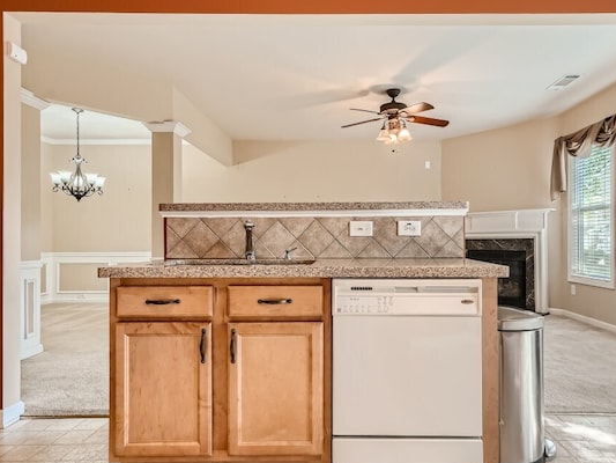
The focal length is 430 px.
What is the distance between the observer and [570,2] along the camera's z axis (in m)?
2.32

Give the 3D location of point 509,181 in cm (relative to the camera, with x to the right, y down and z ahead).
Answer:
(303, -76, 632)

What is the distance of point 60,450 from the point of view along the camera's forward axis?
2257 millimetres

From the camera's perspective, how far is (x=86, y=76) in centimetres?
428

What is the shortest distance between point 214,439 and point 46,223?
7098 millimetres

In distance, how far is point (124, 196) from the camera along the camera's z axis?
7753mm

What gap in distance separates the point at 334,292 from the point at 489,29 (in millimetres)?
2870

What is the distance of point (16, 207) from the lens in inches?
105

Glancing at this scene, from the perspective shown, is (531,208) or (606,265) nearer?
(606,265)

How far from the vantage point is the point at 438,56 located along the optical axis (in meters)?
4.04

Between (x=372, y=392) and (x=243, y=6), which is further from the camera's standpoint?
(x=243, y=6)

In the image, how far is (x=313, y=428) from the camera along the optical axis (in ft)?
5.94

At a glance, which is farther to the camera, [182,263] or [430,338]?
[182,263]

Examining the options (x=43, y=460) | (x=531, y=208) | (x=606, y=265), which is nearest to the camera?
(x=43, y=460)

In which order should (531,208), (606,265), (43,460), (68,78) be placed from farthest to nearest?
(531,208)
(606,265)
(68,78)
(43,460)

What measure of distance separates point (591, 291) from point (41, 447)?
5.73 m

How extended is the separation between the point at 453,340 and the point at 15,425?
2.52 metres

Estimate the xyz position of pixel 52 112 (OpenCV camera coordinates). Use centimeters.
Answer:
(-354, -164, 623)

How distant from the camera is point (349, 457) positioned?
5.96ft

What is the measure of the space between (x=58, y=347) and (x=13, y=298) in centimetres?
210

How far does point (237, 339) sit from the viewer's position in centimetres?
182

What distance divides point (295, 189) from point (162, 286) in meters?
5.80

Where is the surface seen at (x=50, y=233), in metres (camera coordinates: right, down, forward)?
(-4.42, 0.04, 7.66)
